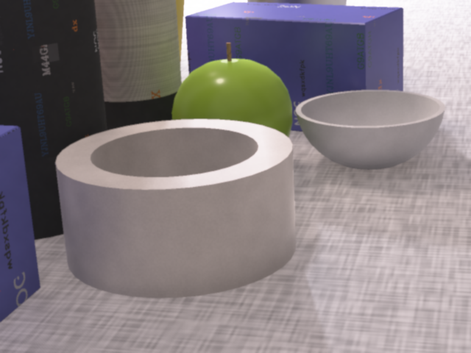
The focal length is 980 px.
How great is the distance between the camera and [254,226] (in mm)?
410

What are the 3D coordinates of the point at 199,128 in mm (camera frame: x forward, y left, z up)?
(477, 18, 24)

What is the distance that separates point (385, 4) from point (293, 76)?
52.9 centimetres

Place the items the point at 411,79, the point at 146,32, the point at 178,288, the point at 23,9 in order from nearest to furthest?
1. the point at 178,288
2. the point at 23,9
3. the point at 146,32
4. the point at 411,79

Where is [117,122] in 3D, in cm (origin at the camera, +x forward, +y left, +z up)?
(57.4, 6.9, 3.2)

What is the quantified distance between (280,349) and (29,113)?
17.6 cm

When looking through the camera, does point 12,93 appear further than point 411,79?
No

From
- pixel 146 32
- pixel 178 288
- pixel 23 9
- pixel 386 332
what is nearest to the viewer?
pixel 386 332

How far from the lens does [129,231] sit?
0.400 metres

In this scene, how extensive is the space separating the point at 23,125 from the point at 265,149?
11.5 centimetres

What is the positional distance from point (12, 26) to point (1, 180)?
3.51 inches

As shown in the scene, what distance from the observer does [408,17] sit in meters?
1.025

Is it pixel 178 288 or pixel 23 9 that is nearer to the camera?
pixel 178 288

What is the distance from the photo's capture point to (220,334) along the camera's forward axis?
0.374 metres

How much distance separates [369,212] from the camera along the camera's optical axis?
1.605 feet

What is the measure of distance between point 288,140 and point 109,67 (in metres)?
0.159

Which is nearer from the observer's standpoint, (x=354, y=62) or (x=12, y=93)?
(x=12, y=93)

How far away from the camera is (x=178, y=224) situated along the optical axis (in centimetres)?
39.6

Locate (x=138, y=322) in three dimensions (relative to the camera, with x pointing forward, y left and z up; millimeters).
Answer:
(387, 38, -58)

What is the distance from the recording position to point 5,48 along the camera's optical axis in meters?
0.445

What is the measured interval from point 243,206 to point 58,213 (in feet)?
0.378

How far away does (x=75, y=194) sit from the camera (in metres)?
0.412

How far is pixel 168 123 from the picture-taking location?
0.487 m
